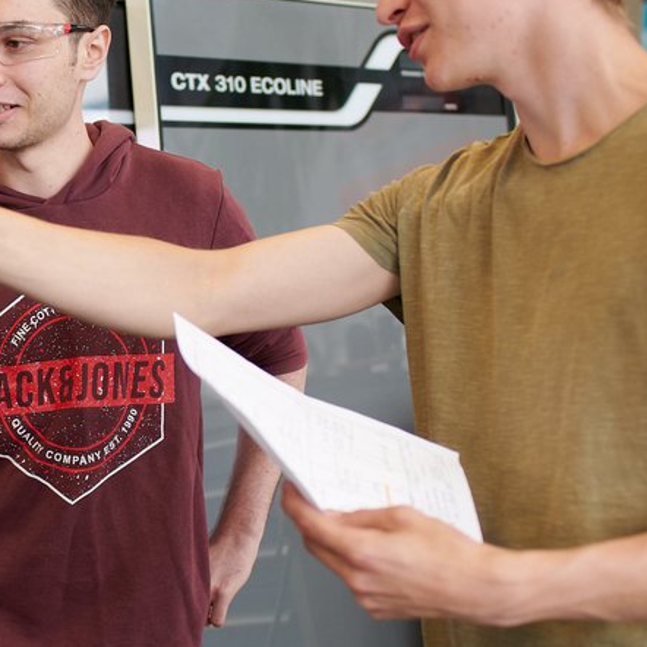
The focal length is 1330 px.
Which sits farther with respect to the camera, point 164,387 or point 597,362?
point 164,387

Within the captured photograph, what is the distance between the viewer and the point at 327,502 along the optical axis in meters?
0.89

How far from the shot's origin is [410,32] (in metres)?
1.15

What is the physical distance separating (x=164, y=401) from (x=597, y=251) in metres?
0.64

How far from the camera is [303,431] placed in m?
0.93

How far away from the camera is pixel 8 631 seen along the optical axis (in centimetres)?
142

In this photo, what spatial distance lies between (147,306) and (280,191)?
97 centimetres

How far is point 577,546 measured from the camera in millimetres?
1033

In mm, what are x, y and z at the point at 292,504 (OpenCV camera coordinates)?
(-22, 127, 937)

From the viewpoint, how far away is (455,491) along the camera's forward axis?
103cm

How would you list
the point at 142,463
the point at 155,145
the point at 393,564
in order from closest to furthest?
the point at 393,564 → the point at 142,463 → the point at 155,145

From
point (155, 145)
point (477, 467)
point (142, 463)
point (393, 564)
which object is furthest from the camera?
point (155, 145)

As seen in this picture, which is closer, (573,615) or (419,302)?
(573,615)

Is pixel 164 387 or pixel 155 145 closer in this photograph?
pixel 164 387

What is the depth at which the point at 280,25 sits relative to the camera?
2143 millimetres

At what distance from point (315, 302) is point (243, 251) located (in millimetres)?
85

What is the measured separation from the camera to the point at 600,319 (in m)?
1.04

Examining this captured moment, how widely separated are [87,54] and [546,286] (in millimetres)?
733

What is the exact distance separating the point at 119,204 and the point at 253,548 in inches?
20.4

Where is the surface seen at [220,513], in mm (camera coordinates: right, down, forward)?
(-143, 262, 1844)

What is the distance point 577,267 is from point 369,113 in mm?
1310

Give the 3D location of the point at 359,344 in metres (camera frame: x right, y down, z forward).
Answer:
(0.06, 0.04, 2.37)

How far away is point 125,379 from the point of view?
4.98 feet
